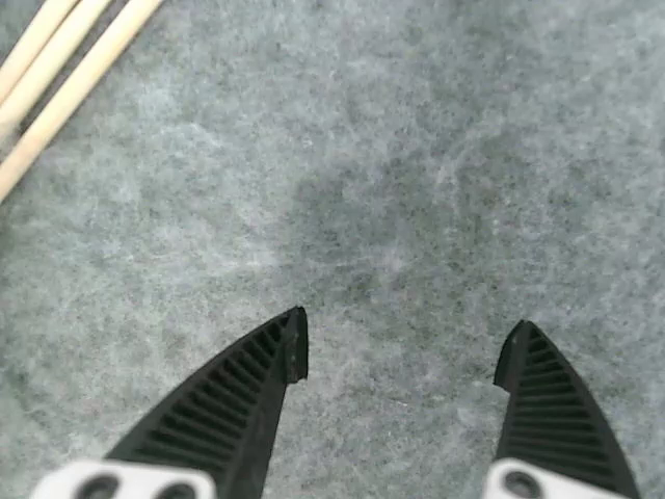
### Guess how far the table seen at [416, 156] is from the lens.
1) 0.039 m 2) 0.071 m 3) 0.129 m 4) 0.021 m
3

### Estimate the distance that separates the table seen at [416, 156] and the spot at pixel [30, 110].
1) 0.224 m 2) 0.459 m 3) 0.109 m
3

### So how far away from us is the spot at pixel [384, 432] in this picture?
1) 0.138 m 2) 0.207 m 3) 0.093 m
1

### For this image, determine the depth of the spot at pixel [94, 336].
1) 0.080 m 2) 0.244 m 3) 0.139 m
3

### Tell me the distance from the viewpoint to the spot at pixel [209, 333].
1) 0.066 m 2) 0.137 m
2

